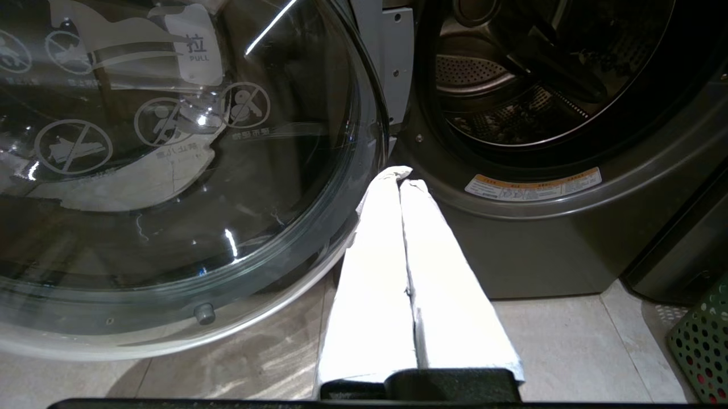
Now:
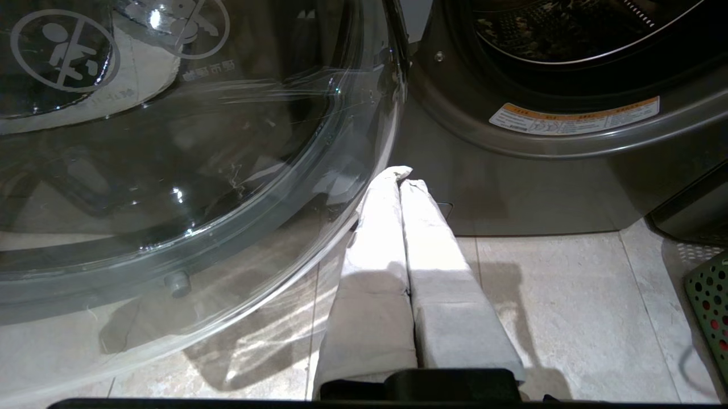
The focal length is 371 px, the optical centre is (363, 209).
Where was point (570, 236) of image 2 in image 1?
[555, 299]
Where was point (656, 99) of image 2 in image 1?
[596, 169]
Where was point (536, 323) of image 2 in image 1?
[530, 382]
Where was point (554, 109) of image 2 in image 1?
[517, 179]
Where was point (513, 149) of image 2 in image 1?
[488, 213]
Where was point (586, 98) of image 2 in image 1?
[541, 170]
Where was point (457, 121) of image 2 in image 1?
[438, 189]
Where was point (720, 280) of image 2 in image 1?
[695, 333]
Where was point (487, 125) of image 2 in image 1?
[464, 193]
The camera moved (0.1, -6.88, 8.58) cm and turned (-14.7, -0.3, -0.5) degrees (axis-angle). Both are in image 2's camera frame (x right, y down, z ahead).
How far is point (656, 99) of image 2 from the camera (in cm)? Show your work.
Same point in image 1: (596, 169)
Lens distortion: small
With the camera's turn undone = (596, 169) rotated by (14.7, 0.3, 0.5) degrees = (614, 70)
Parallax in x = 614 − 656 = -42 px
Pixels from centre = 614 − 363 = 251 px
Depth = (focal length × move right − pixels from centre × move ahead) / parallax = (371 × 0.1 − 251 × 8.58) / (-42) = (37.1 − 2153.58) / (-42) = -2116.48 / (-42) = 50.4 cm
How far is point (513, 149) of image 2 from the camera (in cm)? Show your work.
Same point in image 1: (488, 213)
Lens distortion: small
With the camera's turn undone = (488, 213) rotated by (14.7, 0.3, 0.5) degrees = (494, 117)
Parallax in y = 117 − 149 = -32 px
Pixels from centre = 117 − 209 = -92 px
Depth = (focal length × move down − pixels from centre × move ahead) / parallax = (371 × (-6.88) − (-92) × 8.58) / (-32) = (-2552.48 − (-789.36)) / (-32) = -1763.12 / (-32) = 55.1 cm
